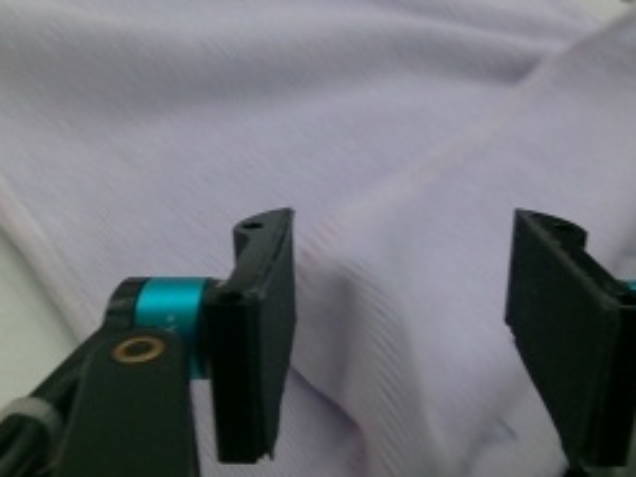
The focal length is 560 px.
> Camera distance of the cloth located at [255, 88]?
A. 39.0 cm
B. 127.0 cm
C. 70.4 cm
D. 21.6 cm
D. 21.6 cm
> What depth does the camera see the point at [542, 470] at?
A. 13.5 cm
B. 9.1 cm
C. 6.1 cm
A. 13.5 cm
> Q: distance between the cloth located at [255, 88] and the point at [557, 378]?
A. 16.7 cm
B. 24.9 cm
A. 16.7 cm
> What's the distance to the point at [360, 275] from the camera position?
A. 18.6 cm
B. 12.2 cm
B. 12.2 cm
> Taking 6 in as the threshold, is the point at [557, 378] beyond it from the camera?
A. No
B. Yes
A. No
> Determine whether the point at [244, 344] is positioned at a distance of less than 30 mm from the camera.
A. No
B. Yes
A. No
